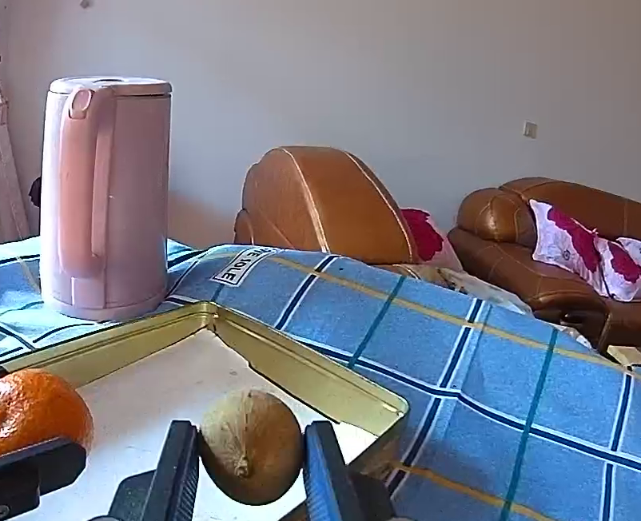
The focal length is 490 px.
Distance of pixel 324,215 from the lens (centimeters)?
131.7cm
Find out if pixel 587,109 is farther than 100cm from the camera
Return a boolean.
True
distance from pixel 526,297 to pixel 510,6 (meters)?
1.698m
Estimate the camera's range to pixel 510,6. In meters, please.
2.433m
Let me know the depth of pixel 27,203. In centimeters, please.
210.9cm
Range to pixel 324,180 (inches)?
55.6in
